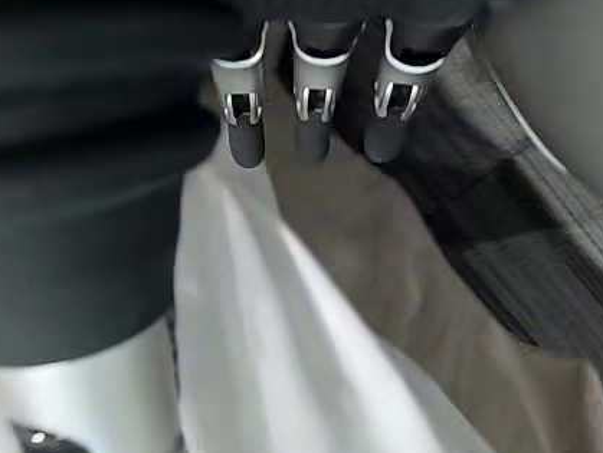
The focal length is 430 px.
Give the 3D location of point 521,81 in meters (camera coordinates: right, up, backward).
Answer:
(0.065, 0.043, -0.136)

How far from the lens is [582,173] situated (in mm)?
135

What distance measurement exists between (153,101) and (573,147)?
0.121 m

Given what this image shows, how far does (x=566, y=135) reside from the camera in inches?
5.16

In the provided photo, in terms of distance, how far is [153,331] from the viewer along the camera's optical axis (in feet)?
0.233

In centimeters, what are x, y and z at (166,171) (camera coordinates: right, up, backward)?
(-1.9, 0.8, -6.1)

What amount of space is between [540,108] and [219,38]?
0.111m

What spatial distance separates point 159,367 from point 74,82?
4.9cm

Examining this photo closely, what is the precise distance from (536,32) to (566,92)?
0.018m

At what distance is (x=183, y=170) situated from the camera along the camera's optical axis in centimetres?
6.4

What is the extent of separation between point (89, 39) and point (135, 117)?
1.0 centimetres

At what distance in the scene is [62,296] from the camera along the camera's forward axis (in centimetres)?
6.0

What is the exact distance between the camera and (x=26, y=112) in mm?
49

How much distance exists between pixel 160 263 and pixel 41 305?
0.018 m

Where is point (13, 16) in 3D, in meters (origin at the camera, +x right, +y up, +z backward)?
(-0.029, 0.021, -0.044)

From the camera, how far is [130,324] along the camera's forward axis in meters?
0.067

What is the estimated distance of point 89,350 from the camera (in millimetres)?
65

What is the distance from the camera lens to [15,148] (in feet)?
0.165
